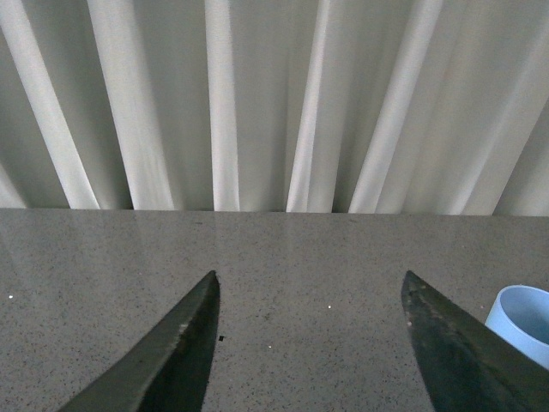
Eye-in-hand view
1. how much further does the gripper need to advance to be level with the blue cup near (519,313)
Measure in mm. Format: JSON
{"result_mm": 174}
